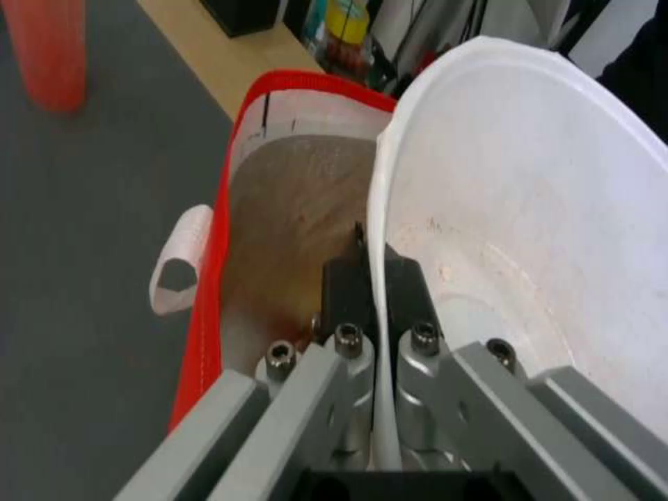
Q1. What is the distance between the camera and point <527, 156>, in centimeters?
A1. ~17.6cm

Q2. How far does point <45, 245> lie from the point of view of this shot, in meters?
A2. ~0.340m

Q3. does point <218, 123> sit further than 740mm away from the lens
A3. no

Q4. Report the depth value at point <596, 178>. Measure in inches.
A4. ~6.6in

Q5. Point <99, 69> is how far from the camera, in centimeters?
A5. ~45.8cm

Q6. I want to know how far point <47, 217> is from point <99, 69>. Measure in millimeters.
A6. ~192mm

